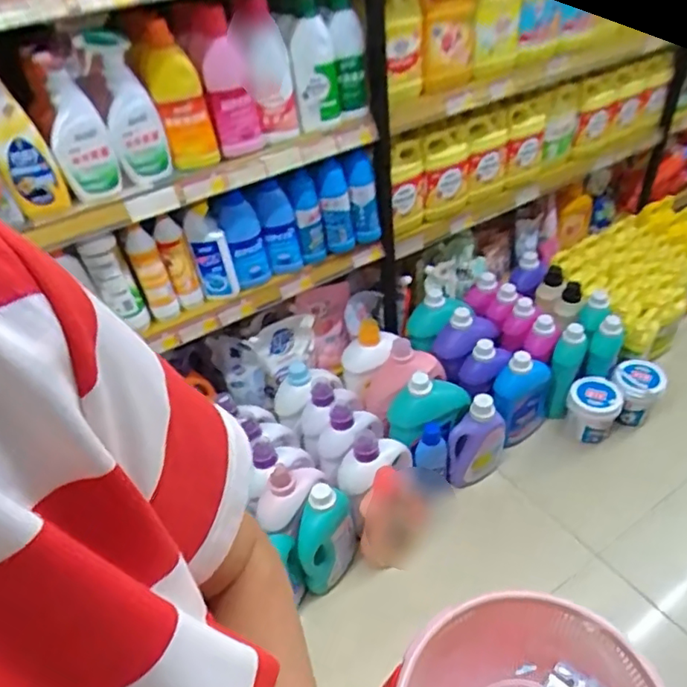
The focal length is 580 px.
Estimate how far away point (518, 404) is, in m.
1.565
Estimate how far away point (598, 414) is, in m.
1.615
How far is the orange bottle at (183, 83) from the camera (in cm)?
111.0
